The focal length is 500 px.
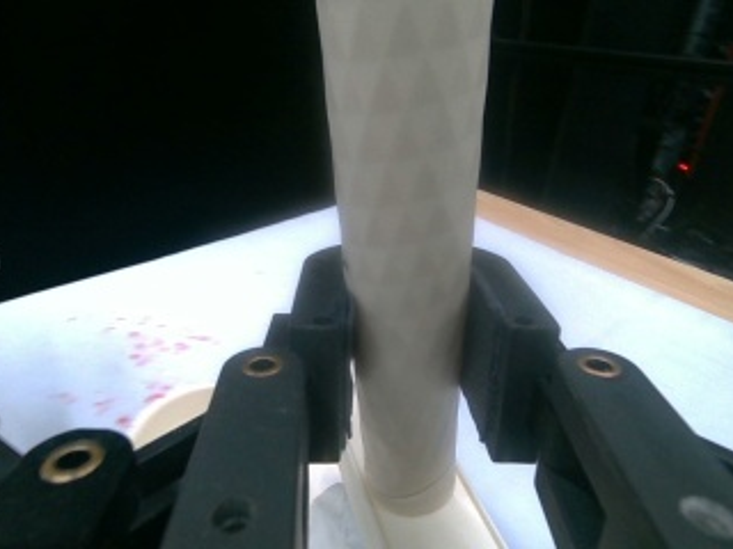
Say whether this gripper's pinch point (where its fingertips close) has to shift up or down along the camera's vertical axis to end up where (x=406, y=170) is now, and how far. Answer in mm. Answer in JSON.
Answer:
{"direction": "up", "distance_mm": 21}

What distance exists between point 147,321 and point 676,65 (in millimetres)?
1054

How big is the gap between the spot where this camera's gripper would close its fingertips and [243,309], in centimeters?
24.2

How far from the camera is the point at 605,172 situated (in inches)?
53.84

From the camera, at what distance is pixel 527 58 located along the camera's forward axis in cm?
122.2

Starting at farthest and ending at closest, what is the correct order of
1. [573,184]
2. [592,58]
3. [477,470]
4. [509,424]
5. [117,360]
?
[573,184] > [592,58] > [117,360] > [477,470] > [509,424]

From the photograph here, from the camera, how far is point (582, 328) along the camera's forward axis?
1.036ft

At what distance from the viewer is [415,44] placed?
0.207 feet

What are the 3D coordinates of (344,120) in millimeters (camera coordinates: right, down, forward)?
(-3, -22, 72)

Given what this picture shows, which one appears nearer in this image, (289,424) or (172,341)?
(289,424)

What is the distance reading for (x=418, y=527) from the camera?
122 millimetres

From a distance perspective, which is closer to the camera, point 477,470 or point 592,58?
point 477,470

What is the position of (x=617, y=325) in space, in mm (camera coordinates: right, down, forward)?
(159, 33, 317)

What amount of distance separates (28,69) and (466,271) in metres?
0.681

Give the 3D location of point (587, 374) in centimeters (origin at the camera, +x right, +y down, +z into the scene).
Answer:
(3.1, 1.4, 6.9)

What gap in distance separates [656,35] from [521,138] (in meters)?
0.496

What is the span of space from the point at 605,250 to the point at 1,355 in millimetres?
463

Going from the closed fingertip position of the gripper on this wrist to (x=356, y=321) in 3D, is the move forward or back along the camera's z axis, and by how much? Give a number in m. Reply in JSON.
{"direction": "back", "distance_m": 0.022}

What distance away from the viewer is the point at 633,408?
62 millimetres

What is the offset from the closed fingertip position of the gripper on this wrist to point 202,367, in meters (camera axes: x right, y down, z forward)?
(-0.101, 0.047, 0.171)

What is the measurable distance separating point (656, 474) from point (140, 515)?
0.194ft

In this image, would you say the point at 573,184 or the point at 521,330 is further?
the point at 573,184

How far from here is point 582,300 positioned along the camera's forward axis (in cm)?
34.3

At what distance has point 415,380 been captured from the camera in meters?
0.092

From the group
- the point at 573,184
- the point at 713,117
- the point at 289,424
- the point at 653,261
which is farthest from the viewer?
the point at 713,117

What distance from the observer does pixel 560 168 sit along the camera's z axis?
4.297 feet

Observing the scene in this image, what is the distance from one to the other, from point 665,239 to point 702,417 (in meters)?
1.714
